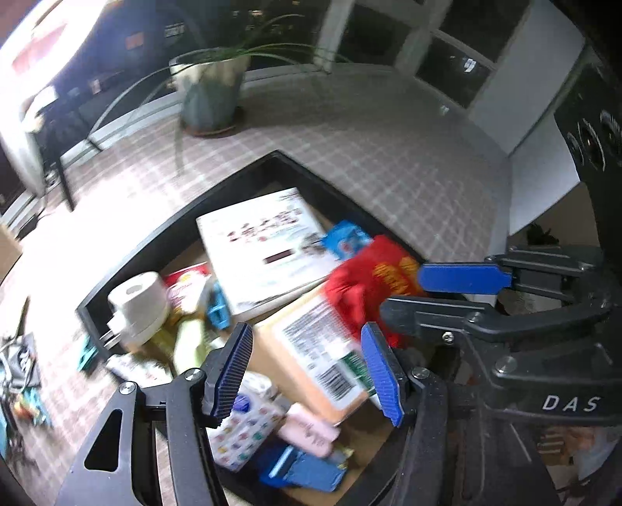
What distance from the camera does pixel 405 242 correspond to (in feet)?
0.874

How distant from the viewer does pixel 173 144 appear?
33.0cm

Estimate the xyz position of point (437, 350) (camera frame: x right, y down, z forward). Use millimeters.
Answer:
(156, 111, 246)

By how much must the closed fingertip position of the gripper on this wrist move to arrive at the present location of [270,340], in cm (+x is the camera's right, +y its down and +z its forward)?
(-3.2, 3.2, 5.6)

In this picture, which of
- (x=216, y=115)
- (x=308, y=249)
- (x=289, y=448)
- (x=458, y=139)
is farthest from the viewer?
(x=458, y=139)

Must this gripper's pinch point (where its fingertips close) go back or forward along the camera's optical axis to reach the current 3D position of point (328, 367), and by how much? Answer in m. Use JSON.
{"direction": "forward", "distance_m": 0.052}

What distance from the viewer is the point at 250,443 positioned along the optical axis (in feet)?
0.469

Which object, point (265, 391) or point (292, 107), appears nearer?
point (265, 391)

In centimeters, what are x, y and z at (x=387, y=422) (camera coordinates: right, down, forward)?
(8.4, 17.6, 20.3)

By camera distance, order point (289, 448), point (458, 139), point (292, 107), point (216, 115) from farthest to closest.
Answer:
1. point (458, 139)
2. point (292, 107)
3. point (216, 115)
4. point (289, 448)

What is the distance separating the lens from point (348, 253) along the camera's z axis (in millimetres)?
258

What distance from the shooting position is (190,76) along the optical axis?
25.2cm

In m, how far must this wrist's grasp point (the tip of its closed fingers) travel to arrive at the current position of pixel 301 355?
0.069

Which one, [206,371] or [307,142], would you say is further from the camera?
[307,142]

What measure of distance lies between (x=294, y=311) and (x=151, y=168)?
0.320m

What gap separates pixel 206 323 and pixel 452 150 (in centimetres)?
71.3

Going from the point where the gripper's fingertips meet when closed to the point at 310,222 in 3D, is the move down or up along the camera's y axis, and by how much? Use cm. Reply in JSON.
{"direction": "up", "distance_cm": 7.6}

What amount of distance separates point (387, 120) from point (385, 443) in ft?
2.124

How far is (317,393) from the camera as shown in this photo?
17.3 centimetres

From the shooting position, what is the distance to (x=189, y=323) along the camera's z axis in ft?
0.650

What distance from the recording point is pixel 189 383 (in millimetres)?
69

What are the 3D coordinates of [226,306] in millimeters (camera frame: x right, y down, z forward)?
(-81, 46, 220)

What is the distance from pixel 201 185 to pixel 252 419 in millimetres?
298

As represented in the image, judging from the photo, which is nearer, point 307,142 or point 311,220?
point 311,220

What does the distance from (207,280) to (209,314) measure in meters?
0.033

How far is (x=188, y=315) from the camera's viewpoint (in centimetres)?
20.0

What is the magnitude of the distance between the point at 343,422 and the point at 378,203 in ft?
1.030
